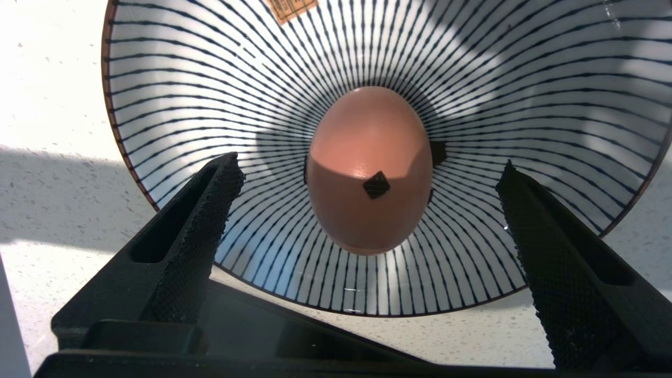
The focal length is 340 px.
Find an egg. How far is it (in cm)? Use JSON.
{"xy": [369, 170], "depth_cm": 10.3}
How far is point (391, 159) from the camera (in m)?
0.103
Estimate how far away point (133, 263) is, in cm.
7.7
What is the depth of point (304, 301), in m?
0.172
